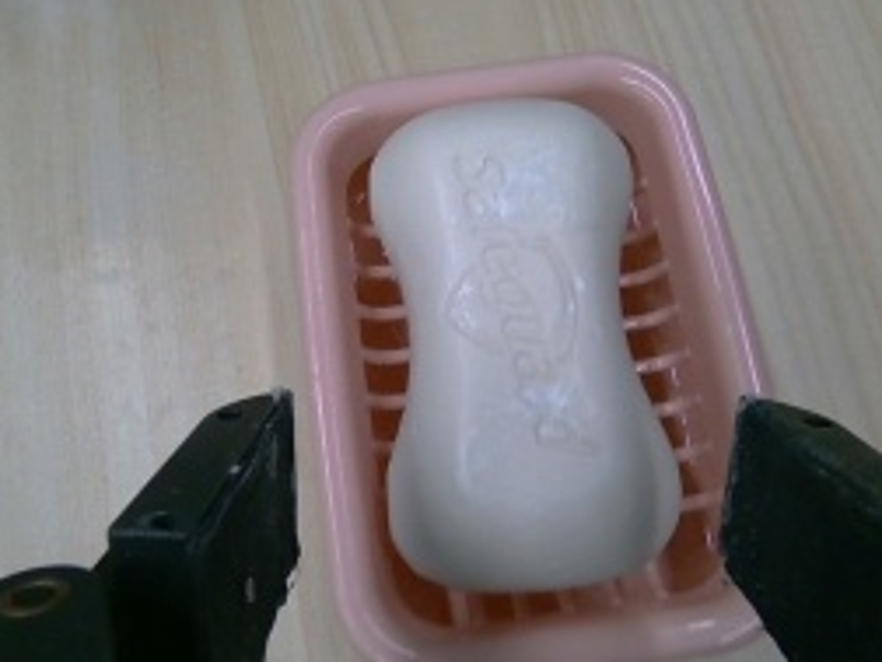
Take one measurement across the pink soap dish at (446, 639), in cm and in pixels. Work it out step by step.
True span ≈ 8.4 cm
Opposite edges: (313, 400), (753, 340)
Span in the image = √((753 - 313)² + (400 - 340)²) = 444 px
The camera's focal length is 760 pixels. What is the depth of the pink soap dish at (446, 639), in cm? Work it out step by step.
Distance = focal length × true span / span in the image = 760 × 8.4 / 444 = 14.4 cm
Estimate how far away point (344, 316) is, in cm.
14.6
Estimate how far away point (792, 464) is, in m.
0.084
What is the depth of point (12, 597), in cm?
6.5
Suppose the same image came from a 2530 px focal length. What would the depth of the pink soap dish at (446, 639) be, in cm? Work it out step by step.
Distance = focal length × true span / span in the image = 2530 × 8.4 / 444 = 47.9 cm
